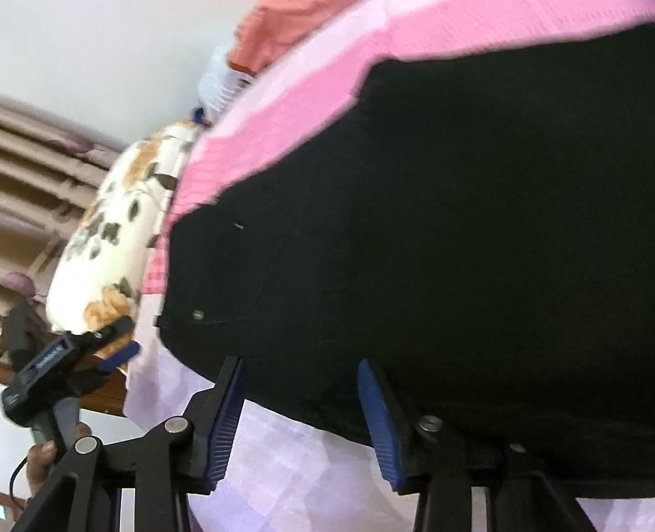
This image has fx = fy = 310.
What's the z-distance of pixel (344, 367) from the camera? Somewhere near 14.4 centimetres.
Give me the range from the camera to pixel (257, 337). 19.6 centimetres from the camera.
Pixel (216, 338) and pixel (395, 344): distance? Roughly 15.2 centimetres.
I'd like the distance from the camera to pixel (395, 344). I'd estimate 12.9 centimetres.
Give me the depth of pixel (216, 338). About 22.7 centimetres.
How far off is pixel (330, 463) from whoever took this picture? 13.7 centimetres or so.
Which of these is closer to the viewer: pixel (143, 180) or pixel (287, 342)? The nearer one is pixel (287, 342).
